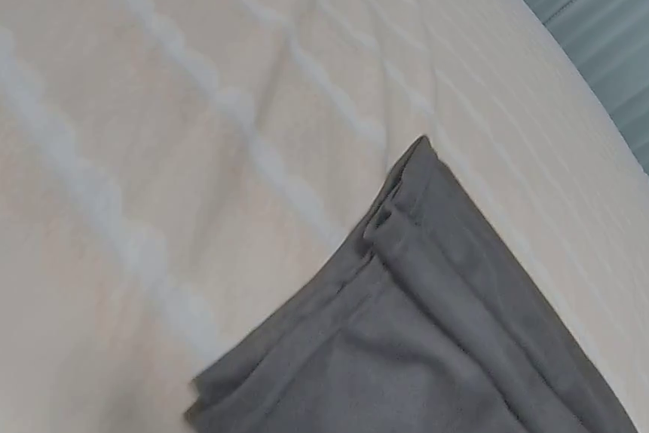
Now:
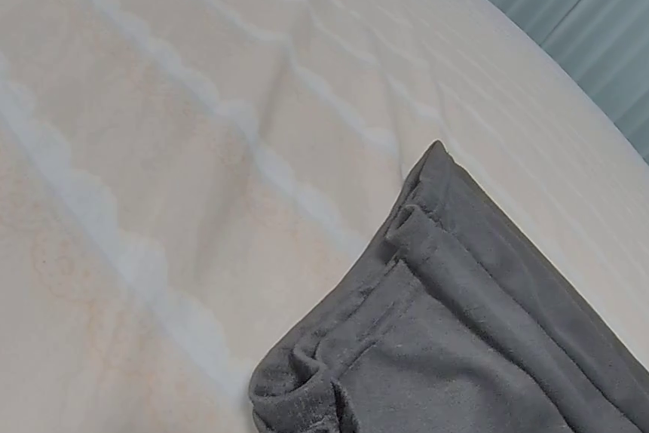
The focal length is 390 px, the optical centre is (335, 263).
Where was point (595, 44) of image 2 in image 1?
[602, 32]
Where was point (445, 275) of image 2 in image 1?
[415, 268]
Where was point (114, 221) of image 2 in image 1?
[120, 209]
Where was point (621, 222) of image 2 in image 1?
[596, 219]
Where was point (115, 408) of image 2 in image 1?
[122, 378]
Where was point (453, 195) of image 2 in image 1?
[431, 194]
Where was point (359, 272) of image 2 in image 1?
[337, 264]
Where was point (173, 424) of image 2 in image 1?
[170, 392]
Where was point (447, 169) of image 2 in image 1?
[429, 166]
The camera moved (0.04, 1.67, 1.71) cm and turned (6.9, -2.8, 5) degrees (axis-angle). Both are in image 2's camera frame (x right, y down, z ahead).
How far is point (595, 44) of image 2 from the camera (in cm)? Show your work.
Same point in image 1: (602, 32)
Lens distortion: too large to triangulate
Depth ≈ 118.1 cm
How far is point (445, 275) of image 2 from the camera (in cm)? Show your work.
Same point in image 1: (415, 268)
Lens distortion: small
With the camera's turn undone = (415, 268) rotated by (-6.9, 2.8, -5) degrees = (438, 308)
Disparity in y = 308 − 275 = 33 px
Pixels from centre = 308 − 263 = 45 px
Depth = (focal length × move down − pixels from centre × move ahead) ÷ disparity = (390 × 1.67 − 45 × 1.71) ÷ 33 = (651.3 − 76.95) ÷ 33 = 574.35 ÷ 33 = 17.4 cm
